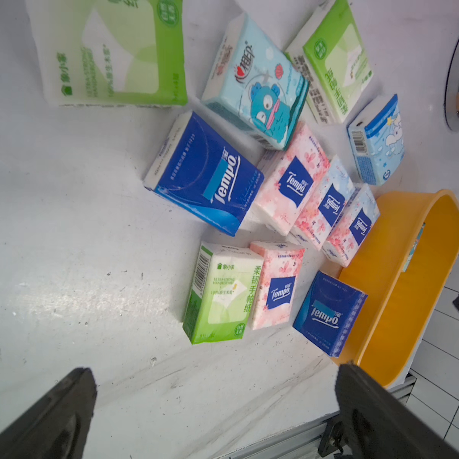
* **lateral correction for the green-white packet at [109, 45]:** left
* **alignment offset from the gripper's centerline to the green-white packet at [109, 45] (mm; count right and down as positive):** -45, -106
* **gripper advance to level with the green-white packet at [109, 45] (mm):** 85
